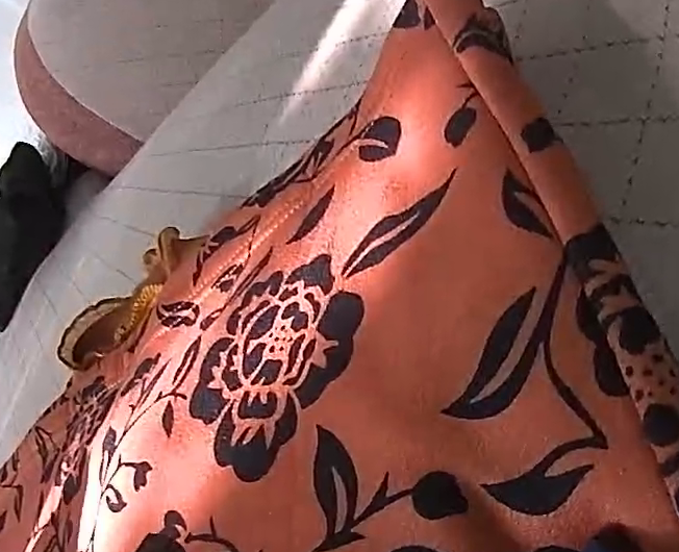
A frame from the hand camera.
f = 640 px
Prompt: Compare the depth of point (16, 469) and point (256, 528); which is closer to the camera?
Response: Point (256, 528)

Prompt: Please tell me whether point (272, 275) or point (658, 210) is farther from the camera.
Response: Point (272, 275)

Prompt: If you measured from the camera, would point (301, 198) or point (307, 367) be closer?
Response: Point (307, 367)

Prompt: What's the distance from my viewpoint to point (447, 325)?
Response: 14.7 cm

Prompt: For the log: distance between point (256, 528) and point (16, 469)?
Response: 30.0 cm

